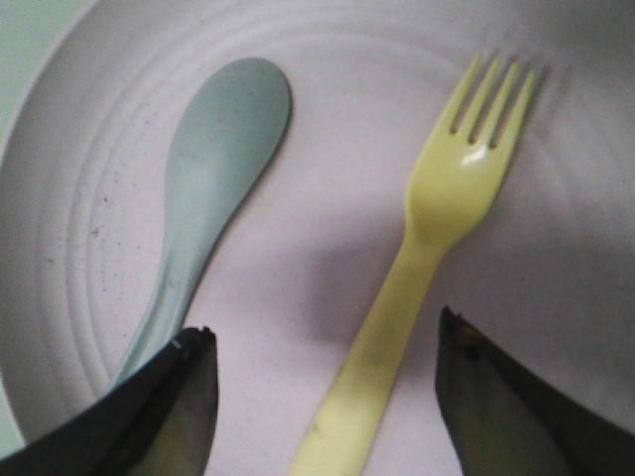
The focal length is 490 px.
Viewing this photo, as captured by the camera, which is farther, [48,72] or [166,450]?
[48,72]

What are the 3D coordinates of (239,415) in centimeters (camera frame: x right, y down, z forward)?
(-2.7, 6.8, 17.7)

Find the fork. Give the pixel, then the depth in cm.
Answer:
(437, 228), 15.3 cm

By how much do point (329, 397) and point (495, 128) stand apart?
102 millimetres

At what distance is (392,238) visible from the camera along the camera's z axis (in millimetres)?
162

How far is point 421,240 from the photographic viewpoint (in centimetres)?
15.4

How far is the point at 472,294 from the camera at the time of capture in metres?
0.15

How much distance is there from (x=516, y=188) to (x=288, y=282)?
0.08 meters

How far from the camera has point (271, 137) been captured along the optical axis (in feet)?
0.54

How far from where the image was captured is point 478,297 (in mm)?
154

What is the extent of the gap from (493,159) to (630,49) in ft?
0.15

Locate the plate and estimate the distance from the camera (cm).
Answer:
[327,110], 16.4 cm

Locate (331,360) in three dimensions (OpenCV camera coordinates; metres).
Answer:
(0.006, 0.046, 0.169)

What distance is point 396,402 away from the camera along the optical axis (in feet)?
0.54

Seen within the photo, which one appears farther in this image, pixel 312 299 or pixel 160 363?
pixel 312 299

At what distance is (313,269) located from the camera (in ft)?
0.55

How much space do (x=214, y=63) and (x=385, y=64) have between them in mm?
58

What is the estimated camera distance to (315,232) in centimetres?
16.8

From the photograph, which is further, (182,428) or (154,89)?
(154,89)
